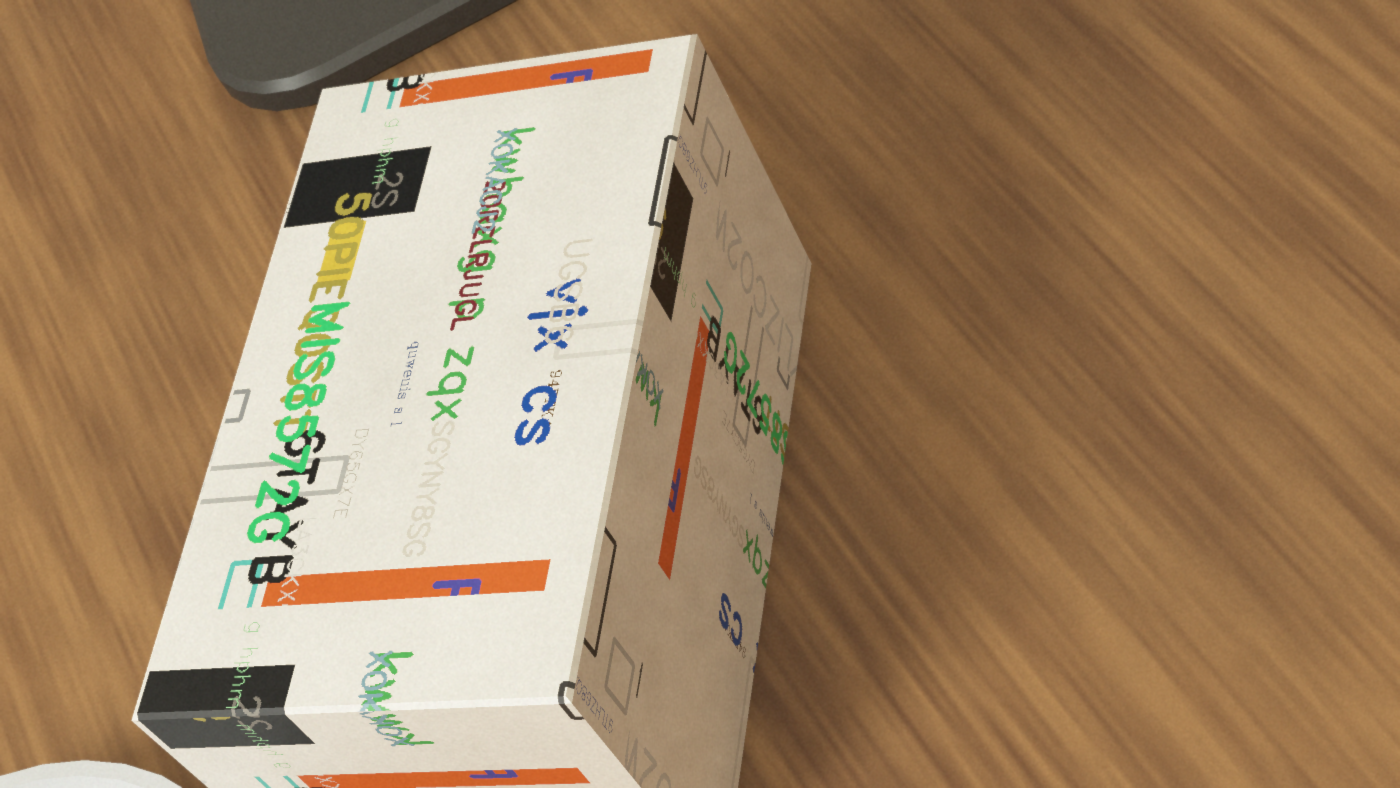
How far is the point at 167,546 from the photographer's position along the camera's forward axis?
47.1 centimetres

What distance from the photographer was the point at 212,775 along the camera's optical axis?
37.2cm

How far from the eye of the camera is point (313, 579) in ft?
1.186

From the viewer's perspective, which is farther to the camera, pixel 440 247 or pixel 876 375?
pixel 876 375

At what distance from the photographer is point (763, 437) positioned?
419 mm

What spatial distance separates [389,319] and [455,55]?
153 mm

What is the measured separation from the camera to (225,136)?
0.539 m

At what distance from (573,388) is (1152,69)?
0.152 m

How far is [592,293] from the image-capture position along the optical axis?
1.233 ft

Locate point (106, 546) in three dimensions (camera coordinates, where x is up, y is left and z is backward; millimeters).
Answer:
(-31, 122, -476)

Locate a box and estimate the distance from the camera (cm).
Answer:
(497, 444), 36.4 cm

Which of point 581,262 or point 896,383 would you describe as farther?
point 896,383

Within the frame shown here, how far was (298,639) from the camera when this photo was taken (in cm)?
35.5

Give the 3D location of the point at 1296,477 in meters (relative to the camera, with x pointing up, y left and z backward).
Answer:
(-0.014, -0.100, -0.390)

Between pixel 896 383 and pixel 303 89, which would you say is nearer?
pixel 896 383

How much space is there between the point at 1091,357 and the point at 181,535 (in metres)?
0.186

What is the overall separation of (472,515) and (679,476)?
1.51 inches

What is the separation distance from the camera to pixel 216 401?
490mm
